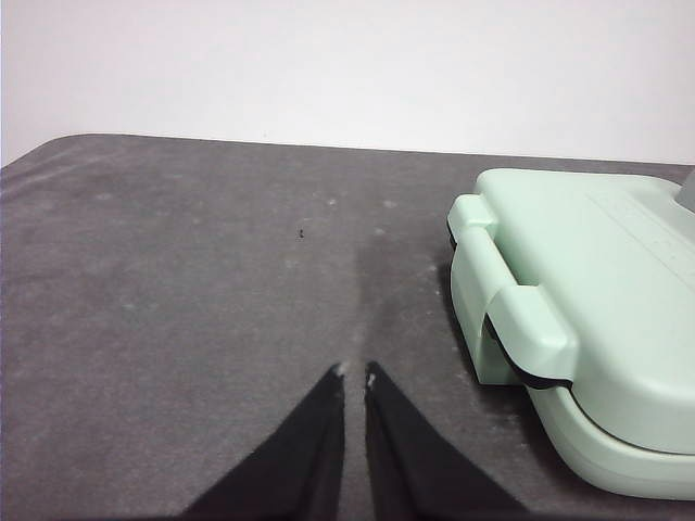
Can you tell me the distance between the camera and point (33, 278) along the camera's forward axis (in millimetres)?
378

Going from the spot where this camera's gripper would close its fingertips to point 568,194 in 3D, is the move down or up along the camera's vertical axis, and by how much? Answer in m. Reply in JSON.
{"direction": "up", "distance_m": 0.077}

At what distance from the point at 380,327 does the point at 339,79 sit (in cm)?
42.8

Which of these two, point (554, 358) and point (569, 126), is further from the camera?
point (569, 126)

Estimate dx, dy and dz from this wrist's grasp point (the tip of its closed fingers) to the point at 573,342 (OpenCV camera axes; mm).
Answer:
(97, 7, 100)

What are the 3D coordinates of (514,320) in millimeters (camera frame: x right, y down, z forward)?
(78, 29, 243)

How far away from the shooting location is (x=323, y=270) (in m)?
0.414

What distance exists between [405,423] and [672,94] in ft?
2.557

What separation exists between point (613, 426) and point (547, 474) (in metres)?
0.062

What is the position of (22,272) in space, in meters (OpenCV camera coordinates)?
(-0.257, 0.009, 0.383)

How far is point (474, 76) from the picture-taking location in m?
0.667

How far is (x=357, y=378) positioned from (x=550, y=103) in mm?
551

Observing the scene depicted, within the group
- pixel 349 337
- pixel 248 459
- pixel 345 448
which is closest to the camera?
pixel 248 459

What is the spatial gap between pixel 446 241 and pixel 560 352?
257 mm

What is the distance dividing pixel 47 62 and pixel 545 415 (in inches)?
28.03

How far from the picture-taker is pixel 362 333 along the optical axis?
34.4cm

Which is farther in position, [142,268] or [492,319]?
[142,268]

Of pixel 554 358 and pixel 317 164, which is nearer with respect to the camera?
pixel 554 358

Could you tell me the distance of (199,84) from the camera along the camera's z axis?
660 millimetres

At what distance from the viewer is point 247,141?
2.307 feet

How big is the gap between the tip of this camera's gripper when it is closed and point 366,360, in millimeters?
200

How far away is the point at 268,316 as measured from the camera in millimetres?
355

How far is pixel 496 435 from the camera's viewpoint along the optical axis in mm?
273

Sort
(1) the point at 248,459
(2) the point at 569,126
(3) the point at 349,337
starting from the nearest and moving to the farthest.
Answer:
1. (1) the point at 248,459
2. (3) the point at 349,337
3. (2) the point at 569,126

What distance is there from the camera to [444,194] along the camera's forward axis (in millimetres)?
576

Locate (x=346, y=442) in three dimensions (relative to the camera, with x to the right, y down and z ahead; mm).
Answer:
(-5, 97, 264)

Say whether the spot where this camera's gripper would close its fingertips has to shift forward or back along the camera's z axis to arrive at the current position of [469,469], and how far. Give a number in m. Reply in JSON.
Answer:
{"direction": "back", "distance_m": 0.047}
